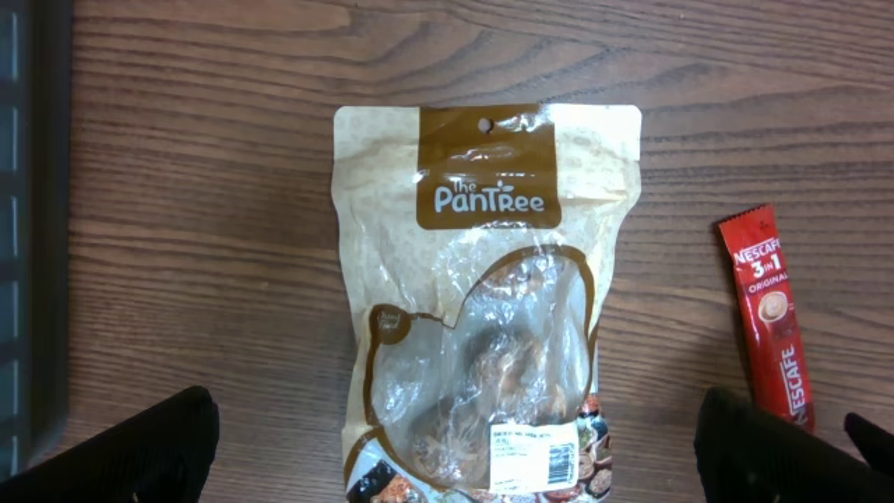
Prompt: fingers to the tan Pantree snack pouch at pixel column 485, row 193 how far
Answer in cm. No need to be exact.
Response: ~14 cm

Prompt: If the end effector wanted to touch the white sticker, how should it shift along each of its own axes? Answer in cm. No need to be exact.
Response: 5 cm right / 13 cm down / 9 cm forward

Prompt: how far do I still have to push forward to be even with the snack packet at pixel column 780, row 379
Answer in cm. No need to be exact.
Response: ~13 cm

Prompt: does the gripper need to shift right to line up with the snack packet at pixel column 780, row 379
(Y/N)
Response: Y

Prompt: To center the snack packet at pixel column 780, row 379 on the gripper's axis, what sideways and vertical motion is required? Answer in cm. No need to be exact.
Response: 19 cm right / 11 cm down

